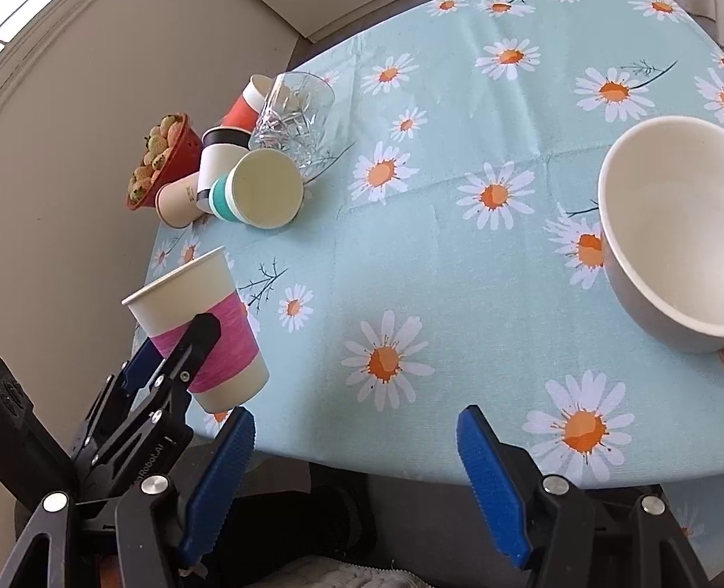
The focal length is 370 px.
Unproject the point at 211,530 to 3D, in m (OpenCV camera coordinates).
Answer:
(-0.036, 0.056, 0.069)

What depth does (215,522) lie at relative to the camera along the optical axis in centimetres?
7.2

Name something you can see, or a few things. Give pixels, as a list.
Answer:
- big beige mug (701,235)

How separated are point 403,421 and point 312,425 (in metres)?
0.08

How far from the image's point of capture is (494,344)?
0.20 metres

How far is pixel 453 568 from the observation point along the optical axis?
0.50 metres

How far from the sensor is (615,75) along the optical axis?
192 millimetres

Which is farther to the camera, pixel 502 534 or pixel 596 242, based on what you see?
pixel 596 242

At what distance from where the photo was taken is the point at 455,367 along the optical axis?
0.692ft

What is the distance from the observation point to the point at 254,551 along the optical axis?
376 mm

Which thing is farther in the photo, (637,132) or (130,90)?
(130,90)

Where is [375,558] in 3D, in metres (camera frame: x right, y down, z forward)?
(0.029, 0.509, 0.576)

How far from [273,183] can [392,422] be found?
23.3 cm

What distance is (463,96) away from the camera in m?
0.27

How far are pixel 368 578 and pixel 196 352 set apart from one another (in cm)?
44.7

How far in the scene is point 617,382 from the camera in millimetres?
152

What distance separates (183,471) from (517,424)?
0.549ft
